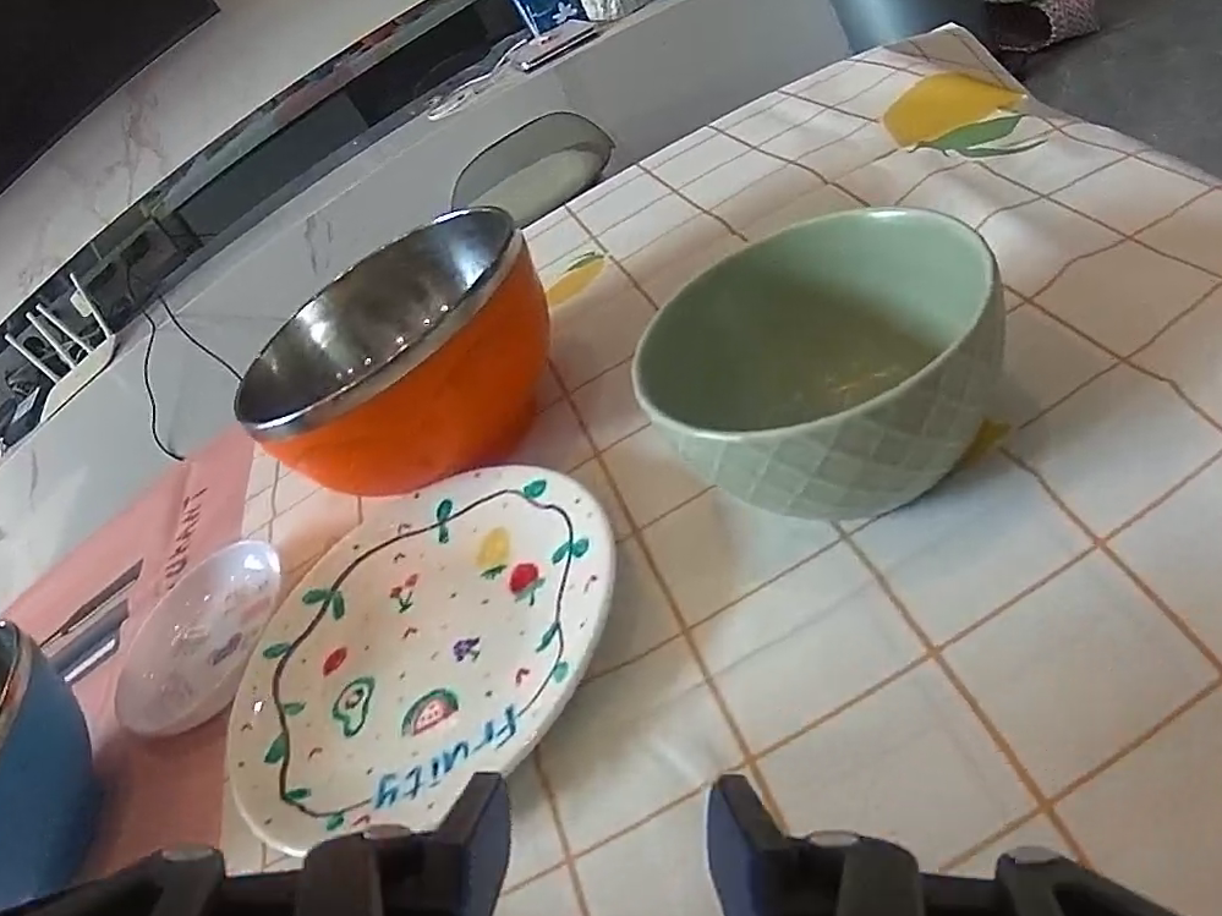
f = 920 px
From this photo, how wide is the orange bowl seen at [404, 379]? -> 10.8 cm
The white plate seen at [438, 638] is how far from the pale green bowl seen at [825, 368]? -> 13.9 cm
